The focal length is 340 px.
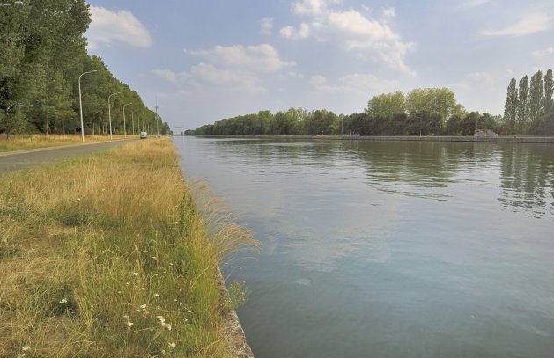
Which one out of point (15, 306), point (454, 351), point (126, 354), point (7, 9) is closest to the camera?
point (126, 354)

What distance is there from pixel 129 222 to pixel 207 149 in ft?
183

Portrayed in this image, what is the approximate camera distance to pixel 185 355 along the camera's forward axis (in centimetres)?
355

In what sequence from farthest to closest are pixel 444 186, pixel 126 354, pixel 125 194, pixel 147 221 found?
pixel 444 186 → pixel 125 194 → pixel 147 221 → pixel 126 354

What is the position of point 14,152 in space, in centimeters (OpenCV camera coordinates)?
(-2065, -210, 2689)

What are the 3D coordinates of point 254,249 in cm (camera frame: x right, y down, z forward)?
(-58, 184, 912)

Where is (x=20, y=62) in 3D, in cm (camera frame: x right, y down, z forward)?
(-2266, -1030, 2990)

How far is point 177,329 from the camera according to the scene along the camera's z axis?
380 centimetres

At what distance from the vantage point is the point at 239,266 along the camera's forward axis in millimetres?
7970

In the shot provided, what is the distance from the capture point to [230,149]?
61.0 metres

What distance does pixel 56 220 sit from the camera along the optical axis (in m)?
7.40

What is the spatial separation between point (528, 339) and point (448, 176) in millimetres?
20433

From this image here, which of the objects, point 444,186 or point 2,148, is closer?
point 444,186

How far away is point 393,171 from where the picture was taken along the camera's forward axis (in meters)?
26.5

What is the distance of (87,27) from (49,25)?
641 centimetres

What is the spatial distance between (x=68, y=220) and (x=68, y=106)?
209 ft

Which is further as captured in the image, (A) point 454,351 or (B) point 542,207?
(B) point 542,207

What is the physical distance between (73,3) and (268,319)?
4347 centimetres

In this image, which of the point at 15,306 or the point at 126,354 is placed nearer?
the point at 126,354

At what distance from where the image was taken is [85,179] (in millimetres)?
10853

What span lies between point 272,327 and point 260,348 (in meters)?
0.57

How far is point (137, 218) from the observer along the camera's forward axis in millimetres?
7960

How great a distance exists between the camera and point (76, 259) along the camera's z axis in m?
5.30
